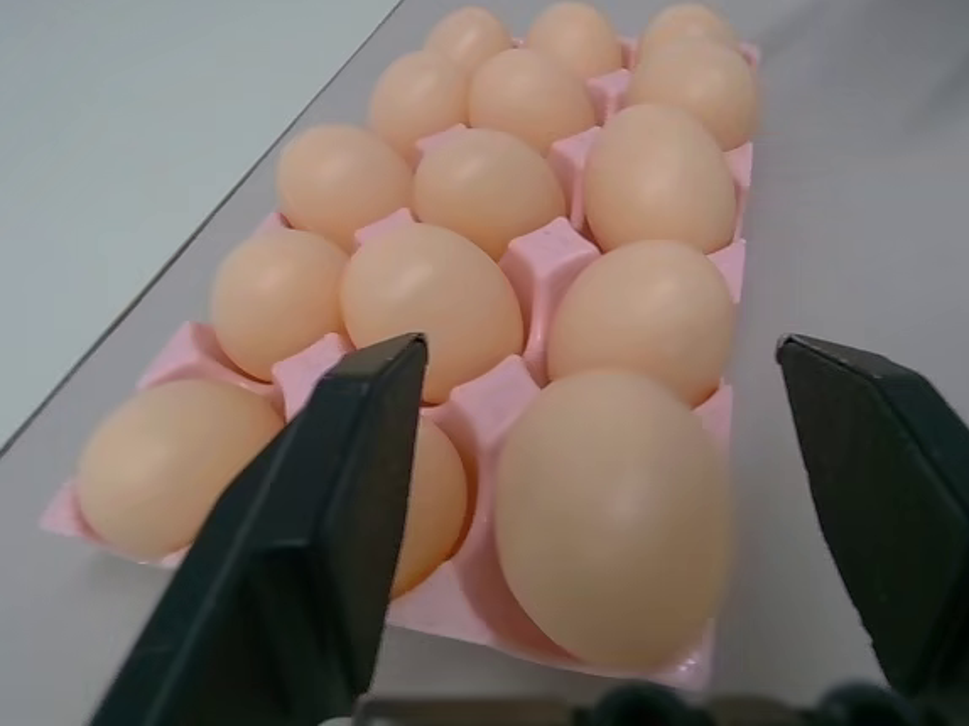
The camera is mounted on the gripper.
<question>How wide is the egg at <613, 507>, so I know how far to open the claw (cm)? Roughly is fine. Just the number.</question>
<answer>4</answer>
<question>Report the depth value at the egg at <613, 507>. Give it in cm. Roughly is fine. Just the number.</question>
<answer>10</answer>
